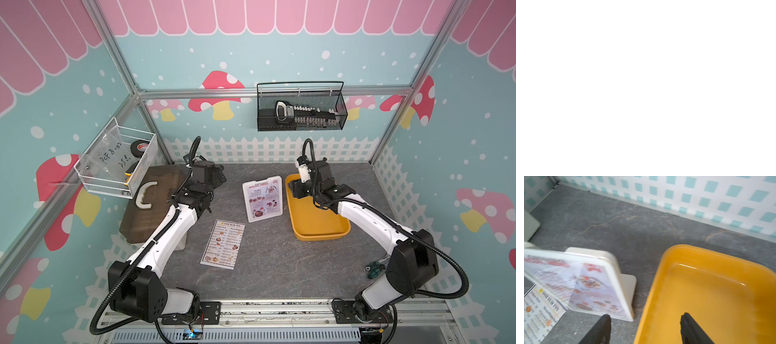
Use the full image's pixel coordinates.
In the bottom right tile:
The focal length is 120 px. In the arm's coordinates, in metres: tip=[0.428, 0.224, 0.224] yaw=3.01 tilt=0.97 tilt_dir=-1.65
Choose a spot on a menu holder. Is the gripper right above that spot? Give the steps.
Menu holder: pixel (583, 282)
Going straight down, the gripper lands at: (651, 326)
Offset right in the image: about -0.096 m
Offset up in the image: about 0.050 m
Image right, in the arm's axes = (cos(yaw), sin(yaw)) = (cos(3.01), sin(3.01)) = (-0.991, 0.131)
Image up, in the arm's axes = (-sin(yaw), cos(yaw)) = (-0.131, -0.991)
Move = offset right * image right + offset up * image up = -0.096 * (-0.991, 0.131) + 0.050 * (-0.131, -0.991) = (0.089, -0.062) m
Goal = tip + move = (0.428, 0.224) + (0.089, -0.062) = (0.517, 0.162) m
Length of the move = sqrt(0.089^2 + (-0.062)^2) = 0.108 m
Lined up (within 0.02 m)? 0.108 >= 0.02, so no
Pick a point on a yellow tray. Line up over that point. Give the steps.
Yellow tray: pixel (654, 285)
Going straight down, the gripper lands at: (651, 326)
Offset right in the image: about 0.009 m
Offset up in the image: about 0.070 m
Image right, in the arm's axes = (cos(yaw), sin(yaw)) = (cos(3.01), sin(3.01)) = (-0.991, 0.131)
Image up, in the arm's axes = (-sin(yaw), cos(yaw)) = (-0.131, -0.991)
Move = offset right * image right + offset up * image up = 0.009 * (-0.991, 0.131) + 0.070 * (-0.131, -0.991) = (-0.018, -0.068) m
Goal = tip + move = (0.428, 0.224) + (-0.018, -0.068) = (0.410, 0.156) m
Length of the move = sqrt((-0.018)^2 + (-0.068)^2) = 0.070 m
Lined up already (within 0.02 m)? 0.070 >= 0.02, so no
